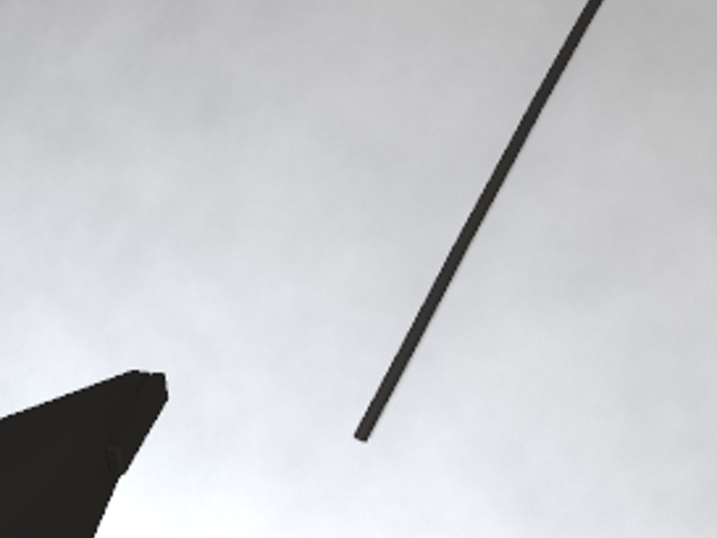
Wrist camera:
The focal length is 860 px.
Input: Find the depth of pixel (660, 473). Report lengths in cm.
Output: 32.8
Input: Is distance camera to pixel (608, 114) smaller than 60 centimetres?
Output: yes
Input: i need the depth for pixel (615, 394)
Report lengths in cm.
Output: 34.0
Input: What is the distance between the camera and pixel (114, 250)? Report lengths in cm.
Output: 41.9
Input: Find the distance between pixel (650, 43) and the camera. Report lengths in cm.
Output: 37.1
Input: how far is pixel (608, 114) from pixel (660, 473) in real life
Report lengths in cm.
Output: 16.0
